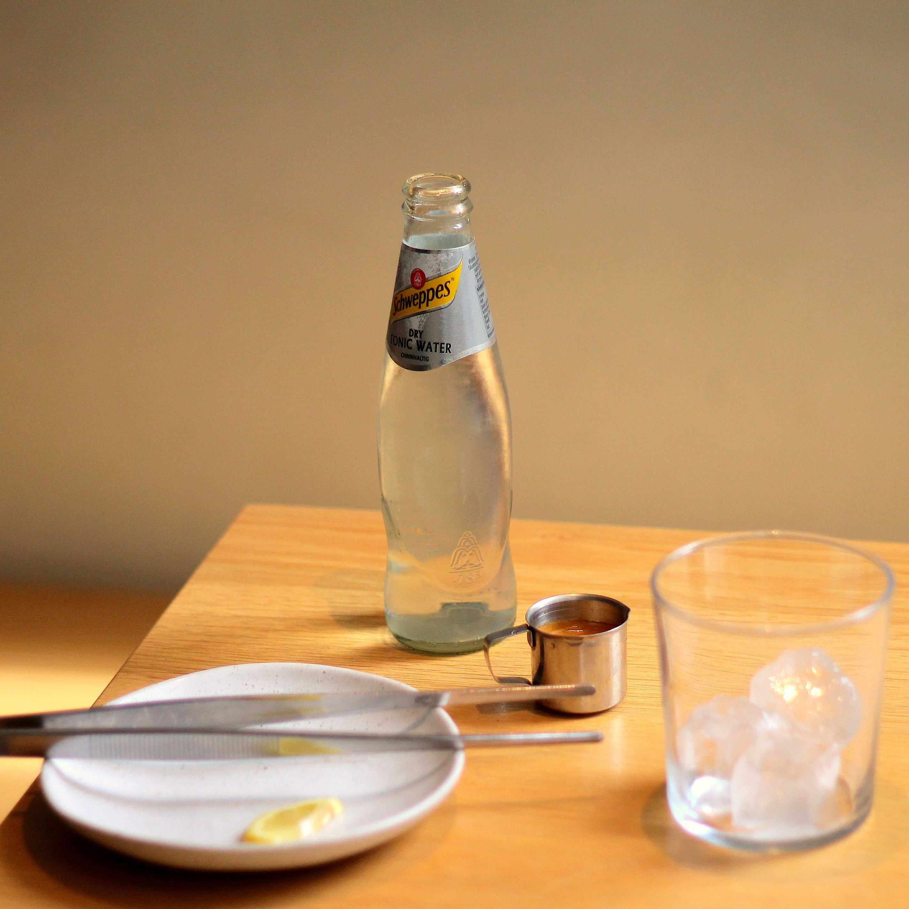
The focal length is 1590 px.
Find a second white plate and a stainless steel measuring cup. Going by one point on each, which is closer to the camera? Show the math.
Second white plate: at (255, 786), depth ~ 54.3 cm
Stainless steel measuring cup: at (574, 650), depth ~ 60.0 cm
Depths: 54.3 < 60.0
Closer to the camera: second white plate
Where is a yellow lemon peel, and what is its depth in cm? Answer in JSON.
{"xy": [293, 822], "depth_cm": 51.4}
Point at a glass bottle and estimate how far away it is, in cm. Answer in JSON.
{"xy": [444, 435], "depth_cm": 65.2}
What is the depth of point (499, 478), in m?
0.665
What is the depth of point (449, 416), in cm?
64.9
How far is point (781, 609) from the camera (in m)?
0.569
